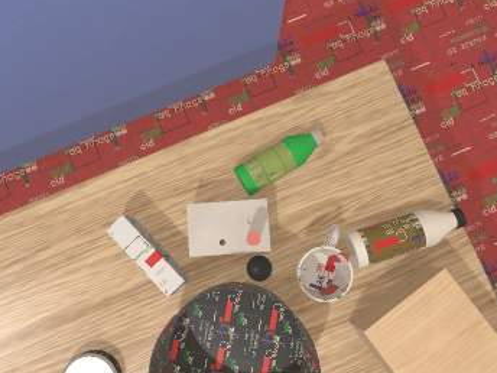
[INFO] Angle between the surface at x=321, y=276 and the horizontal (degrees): 0
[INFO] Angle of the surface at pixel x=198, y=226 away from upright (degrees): 90
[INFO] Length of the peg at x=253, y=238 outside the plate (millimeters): 67
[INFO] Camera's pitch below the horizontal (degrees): 83
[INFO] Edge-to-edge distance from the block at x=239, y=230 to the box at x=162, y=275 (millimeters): 27
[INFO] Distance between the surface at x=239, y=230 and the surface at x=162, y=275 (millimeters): 124
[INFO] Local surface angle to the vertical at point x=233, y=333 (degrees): 90
